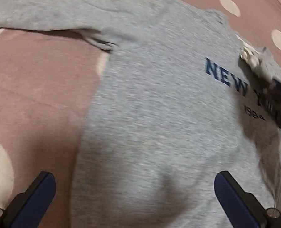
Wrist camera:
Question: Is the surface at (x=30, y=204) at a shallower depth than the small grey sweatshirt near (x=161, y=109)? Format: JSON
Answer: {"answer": true}

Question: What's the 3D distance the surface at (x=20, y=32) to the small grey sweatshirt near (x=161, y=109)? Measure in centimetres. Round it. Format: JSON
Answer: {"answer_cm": 19}

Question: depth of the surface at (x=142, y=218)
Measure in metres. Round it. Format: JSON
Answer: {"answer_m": 0.14}

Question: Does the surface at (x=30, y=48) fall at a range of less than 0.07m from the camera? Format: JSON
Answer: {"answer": false}

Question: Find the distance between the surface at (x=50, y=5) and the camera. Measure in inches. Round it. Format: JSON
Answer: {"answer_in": 7}

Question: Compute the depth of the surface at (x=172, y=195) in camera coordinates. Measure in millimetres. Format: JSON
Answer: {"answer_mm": 163}

